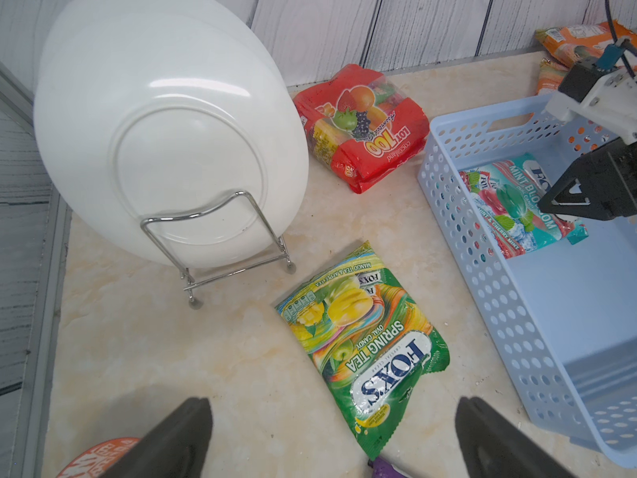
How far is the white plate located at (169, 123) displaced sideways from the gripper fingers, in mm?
left 106 mm
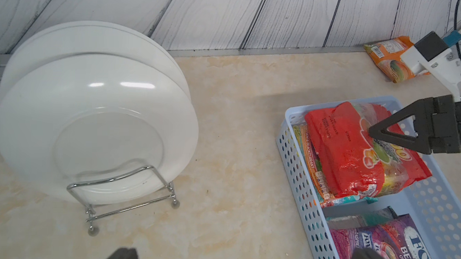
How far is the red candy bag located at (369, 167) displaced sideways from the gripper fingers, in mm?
right 186 mm
